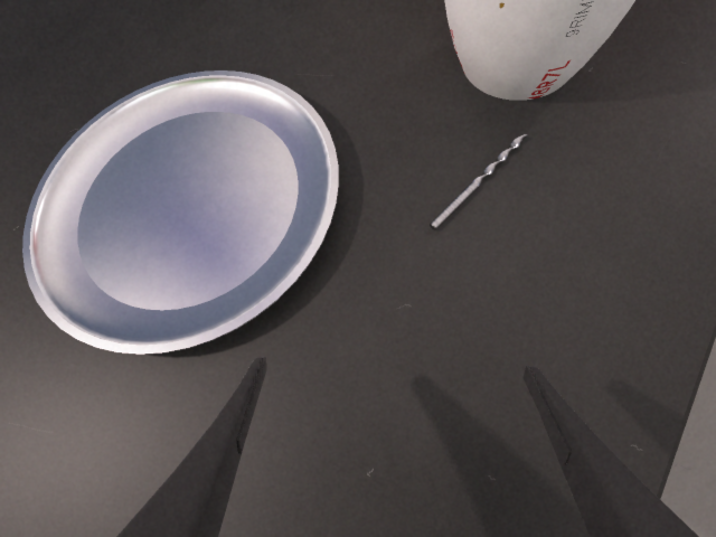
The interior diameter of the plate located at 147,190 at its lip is 13 centimeters.
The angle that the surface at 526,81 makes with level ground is 74 deg.
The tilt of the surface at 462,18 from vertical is 9 deg.
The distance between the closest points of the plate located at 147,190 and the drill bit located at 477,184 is 4 centimeters.
